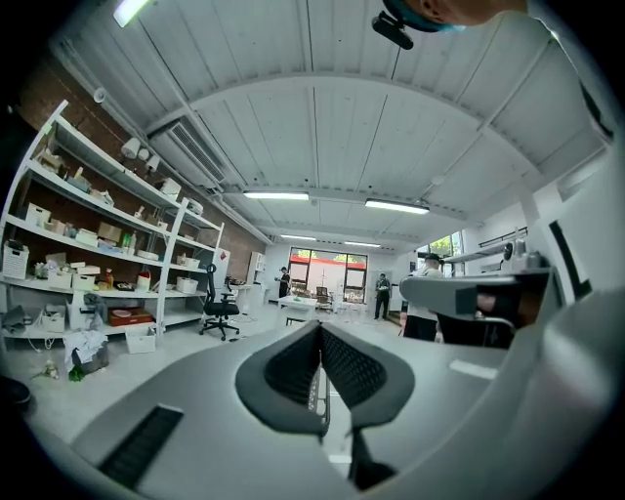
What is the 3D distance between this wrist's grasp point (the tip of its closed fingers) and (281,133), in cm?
223.0

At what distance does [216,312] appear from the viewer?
2.026 metres

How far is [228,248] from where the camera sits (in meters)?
3.871

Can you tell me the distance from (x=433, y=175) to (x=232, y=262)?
5219 mm

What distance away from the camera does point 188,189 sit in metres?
2.319

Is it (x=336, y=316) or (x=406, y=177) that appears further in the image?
(x=336, y=316)

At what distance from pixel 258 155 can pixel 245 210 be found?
2398 millimetres

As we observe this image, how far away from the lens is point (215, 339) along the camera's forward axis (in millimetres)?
1844

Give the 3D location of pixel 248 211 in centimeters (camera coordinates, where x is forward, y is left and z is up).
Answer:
(417.4, 198.1, 109.2)

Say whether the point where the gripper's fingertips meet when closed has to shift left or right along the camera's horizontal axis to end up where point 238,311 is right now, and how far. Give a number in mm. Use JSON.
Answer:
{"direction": "left", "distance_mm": 1313}

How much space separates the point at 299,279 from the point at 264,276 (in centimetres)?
147.0

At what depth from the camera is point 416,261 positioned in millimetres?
5434

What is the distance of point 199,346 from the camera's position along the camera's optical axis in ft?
4.943

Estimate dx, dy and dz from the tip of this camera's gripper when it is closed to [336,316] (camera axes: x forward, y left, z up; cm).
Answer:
(452.9, -73.5, -227.3)

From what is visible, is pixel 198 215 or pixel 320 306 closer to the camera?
pixel 198 215

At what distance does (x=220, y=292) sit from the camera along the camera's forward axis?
2.833 meters

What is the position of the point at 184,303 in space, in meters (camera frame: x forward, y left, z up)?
(2.331, 2.656, -1.141)

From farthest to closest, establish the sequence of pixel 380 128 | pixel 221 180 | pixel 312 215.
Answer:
pixel 312 215, pixel 221 180, pixel 380 128

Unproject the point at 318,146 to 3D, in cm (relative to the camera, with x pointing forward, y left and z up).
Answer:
(182.5, -6.5, 140.4)

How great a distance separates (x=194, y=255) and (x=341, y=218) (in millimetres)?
3639

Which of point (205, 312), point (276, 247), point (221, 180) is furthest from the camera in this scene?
point (276, 247)

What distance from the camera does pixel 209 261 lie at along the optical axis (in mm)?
2548

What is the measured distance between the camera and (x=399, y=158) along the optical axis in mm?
1750

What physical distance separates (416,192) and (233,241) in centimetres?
476.1

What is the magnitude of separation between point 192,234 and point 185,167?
4.538 feet

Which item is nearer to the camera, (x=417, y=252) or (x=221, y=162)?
(x=221, y=162)

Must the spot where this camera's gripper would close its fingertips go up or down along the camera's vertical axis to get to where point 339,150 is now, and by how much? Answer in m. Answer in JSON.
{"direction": "up", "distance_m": 1.414}
